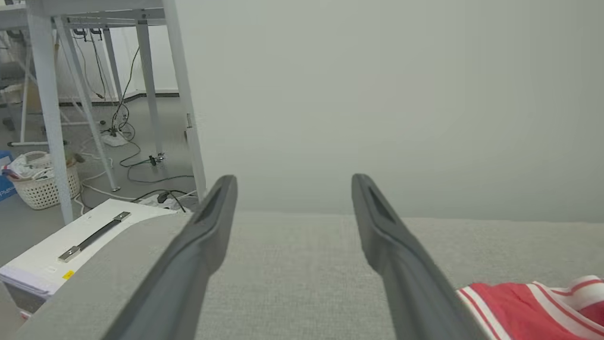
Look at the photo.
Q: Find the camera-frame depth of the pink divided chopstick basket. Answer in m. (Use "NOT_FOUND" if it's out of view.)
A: NOT_FOUND
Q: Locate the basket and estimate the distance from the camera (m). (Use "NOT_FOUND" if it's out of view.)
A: column 44, row 182, 1.049 metres
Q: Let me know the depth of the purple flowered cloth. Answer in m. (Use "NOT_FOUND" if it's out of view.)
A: NOT_FOUND
